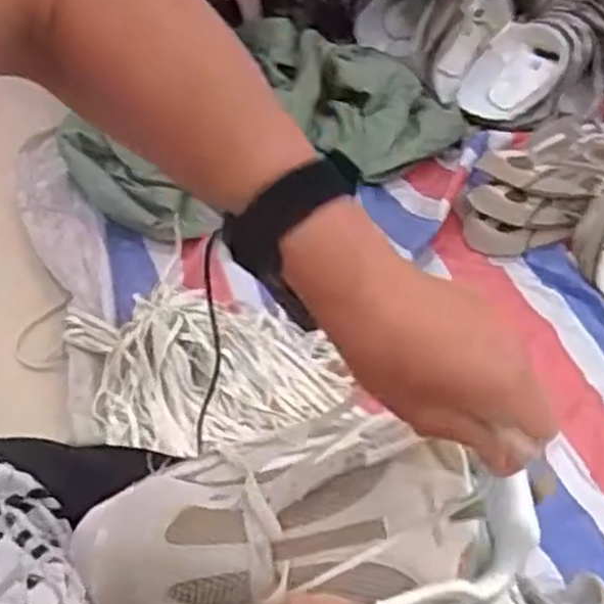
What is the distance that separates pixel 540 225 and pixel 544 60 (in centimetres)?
41.4

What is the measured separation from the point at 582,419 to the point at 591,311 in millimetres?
196

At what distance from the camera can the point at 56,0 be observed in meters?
0.32

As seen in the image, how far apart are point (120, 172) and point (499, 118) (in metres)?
0.68

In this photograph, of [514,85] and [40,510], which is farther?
[514,85]

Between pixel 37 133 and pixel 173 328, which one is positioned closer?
pixel 173 328

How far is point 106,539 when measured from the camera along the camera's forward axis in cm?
43.8

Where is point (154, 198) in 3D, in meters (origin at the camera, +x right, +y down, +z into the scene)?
(-0.221, -0.156, 1.201)

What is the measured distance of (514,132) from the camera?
136.1 cm

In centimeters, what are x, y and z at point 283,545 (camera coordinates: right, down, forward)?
(-1.0, 13.3, 43.8)

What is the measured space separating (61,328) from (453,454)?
27.97 inches

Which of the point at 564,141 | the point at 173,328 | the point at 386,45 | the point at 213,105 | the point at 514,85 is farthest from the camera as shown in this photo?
the point at 386,45

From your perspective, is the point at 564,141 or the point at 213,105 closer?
the point at 213,105

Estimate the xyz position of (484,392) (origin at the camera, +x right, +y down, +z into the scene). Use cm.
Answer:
(8.1, 4.0, 34.8)

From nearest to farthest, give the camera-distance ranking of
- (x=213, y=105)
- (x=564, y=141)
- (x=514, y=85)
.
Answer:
(x=213, y=105) → (x=564, y=141) → (x=514, y=85)

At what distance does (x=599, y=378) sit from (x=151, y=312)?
0.60m

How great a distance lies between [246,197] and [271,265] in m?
0.04

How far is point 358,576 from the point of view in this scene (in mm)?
431

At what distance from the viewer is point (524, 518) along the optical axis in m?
0.46

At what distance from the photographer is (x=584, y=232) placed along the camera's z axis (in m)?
1.17

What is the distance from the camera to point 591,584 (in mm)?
833

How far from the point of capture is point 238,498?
459mm

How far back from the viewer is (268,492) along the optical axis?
0.45 m
